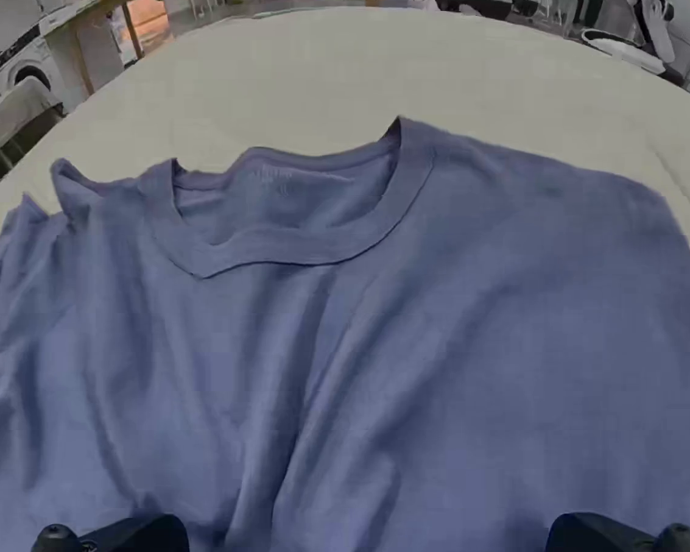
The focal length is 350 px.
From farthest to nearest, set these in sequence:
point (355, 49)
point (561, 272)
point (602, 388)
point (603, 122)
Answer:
point (355, 49)
point (603, 122)
point (561, 272)
point (602, 388)

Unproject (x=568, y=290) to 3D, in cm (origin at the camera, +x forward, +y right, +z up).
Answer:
(14.7, 10.9, -0.2)

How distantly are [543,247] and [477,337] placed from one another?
0.217 feet

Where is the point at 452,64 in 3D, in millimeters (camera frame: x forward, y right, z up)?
(353, 118, 255)

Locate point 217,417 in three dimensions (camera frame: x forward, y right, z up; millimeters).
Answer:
(125, -53, -55)

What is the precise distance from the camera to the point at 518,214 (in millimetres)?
177

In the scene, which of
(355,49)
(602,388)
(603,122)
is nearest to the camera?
(602,388)

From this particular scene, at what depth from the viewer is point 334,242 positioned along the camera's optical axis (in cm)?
17.0

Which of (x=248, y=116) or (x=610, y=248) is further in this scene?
(x=248, y=116)

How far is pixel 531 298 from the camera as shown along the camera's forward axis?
0.145 meters

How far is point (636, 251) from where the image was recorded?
158 mm

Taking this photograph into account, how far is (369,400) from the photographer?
0.124m

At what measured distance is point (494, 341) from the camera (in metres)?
0.135

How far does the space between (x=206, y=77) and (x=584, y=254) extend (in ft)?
1.545

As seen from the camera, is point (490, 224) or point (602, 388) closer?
point (602, 388)

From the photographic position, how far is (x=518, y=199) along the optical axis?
184 millimetres

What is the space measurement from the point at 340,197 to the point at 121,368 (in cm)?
14.2

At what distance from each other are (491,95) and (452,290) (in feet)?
0.830

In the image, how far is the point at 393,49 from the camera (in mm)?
397

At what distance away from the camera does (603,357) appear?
4.98 inches

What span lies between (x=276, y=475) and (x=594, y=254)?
192 millimetres

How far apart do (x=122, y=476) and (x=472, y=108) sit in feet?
1.176

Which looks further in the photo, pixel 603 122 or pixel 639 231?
pixel 603 122
